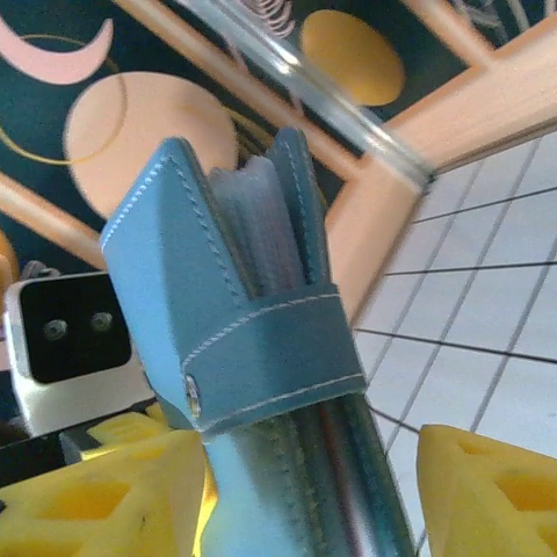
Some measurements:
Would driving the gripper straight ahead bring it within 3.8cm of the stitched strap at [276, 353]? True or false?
True
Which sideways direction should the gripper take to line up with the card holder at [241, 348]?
Left
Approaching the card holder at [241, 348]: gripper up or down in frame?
Up
